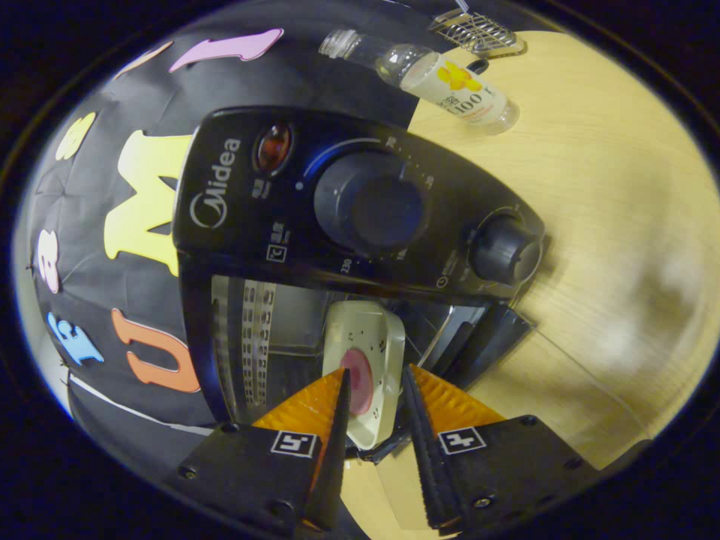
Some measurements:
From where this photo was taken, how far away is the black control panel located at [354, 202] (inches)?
roughly 3 inches
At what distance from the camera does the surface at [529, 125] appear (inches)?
roughly 6 inches
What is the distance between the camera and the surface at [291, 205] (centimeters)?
roughly 7 centimeters
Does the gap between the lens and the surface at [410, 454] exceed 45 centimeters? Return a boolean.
false
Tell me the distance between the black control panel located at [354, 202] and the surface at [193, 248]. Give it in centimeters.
roughly 6 centimeters
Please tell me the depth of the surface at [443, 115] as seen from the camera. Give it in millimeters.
roughly 281 millimeters
